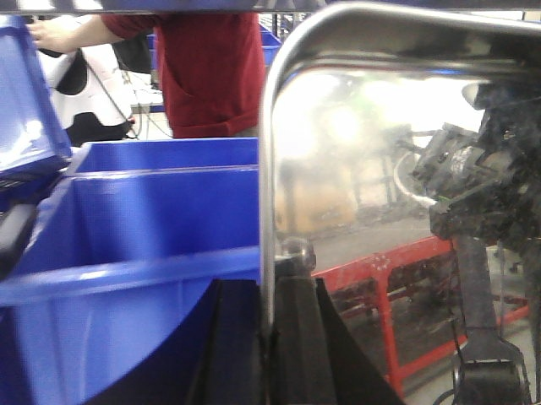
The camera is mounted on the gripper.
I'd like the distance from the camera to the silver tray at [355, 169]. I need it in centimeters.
17.4

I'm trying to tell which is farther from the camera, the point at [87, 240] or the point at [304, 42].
point at [87, 240]

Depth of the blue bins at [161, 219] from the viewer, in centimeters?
70.3

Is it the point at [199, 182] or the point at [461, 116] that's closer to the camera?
point at [461, 116]

